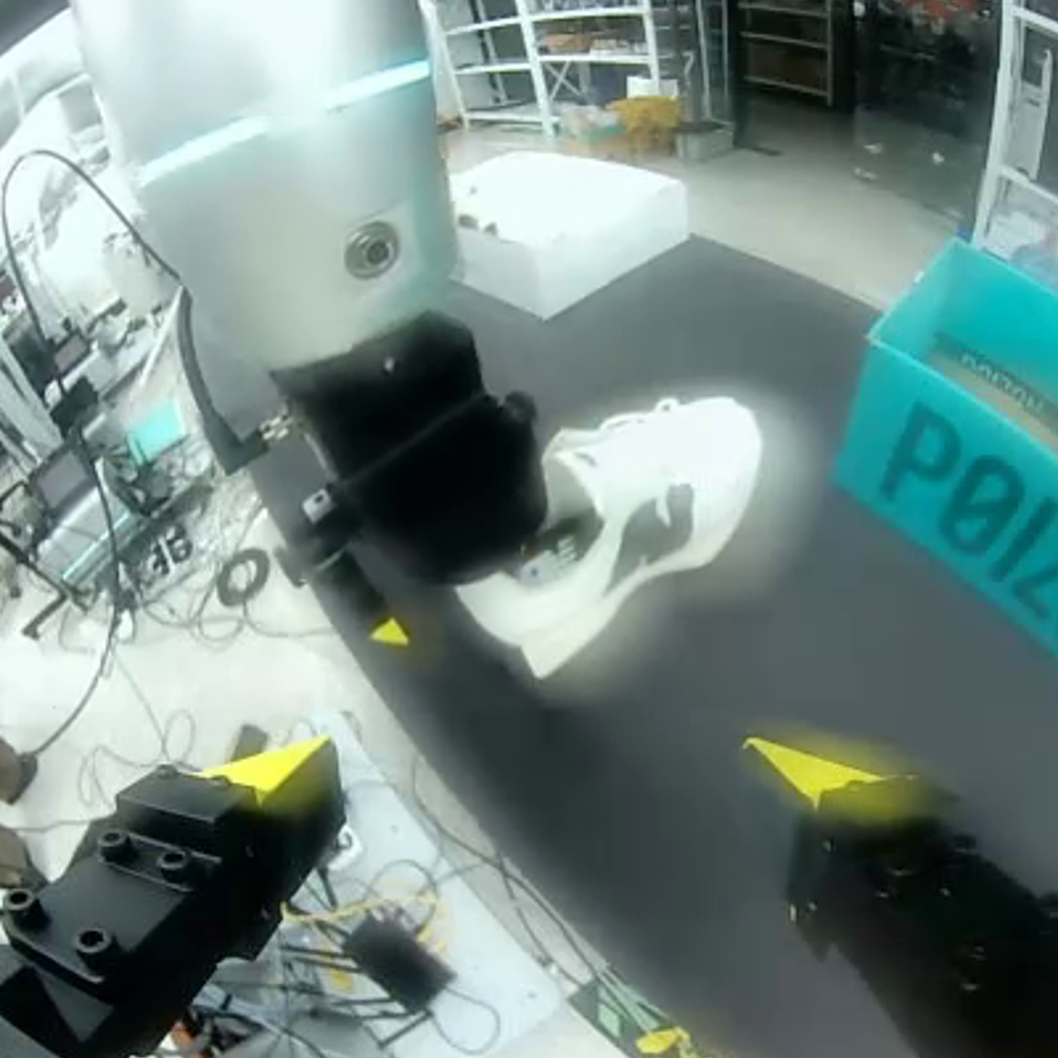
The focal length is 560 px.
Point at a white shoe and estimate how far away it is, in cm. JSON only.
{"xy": [665, 474], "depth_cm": 37.4}
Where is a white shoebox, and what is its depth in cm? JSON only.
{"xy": [612, 207], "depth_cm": 61.3}
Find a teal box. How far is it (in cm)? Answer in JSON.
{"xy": [1014, 461], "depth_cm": 27.4}
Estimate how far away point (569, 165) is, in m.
0.744
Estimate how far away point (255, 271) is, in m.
0.122
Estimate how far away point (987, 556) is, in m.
0.336
